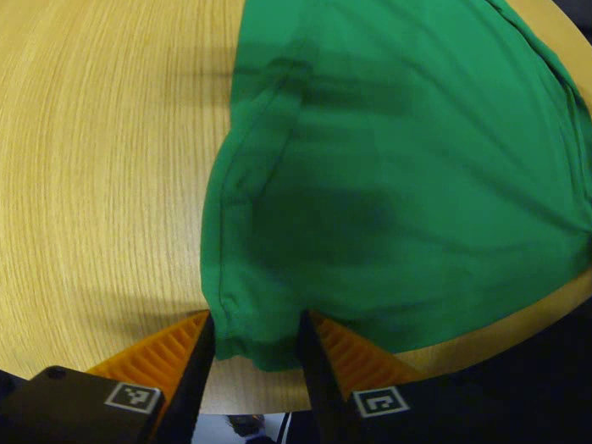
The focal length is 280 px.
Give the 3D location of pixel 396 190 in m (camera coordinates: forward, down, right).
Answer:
(0.129, -0.017, 0.051)

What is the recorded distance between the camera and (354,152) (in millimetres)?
125

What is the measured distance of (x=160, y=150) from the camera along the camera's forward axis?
109 mm

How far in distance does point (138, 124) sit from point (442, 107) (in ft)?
0.548

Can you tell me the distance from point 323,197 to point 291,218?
0.72 inches

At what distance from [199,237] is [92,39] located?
0.500 feet

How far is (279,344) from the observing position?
12.3 centimetres

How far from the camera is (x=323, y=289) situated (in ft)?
0.410

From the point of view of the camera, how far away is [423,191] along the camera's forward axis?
13.2cm

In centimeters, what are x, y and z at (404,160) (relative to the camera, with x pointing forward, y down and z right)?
(12.9, -3.4, 5.7)

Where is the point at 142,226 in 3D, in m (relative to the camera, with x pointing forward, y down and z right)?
(0.111, 0.004, -0.070)

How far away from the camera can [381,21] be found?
0.117m

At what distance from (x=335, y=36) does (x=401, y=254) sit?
138mm

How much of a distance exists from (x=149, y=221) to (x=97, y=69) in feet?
0.339

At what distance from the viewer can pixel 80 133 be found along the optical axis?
9.9 centimetres

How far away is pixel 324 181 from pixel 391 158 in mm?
38

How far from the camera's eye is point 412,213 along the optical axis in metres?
0.131

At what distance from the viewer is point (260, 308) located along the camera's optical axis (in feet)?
0.390
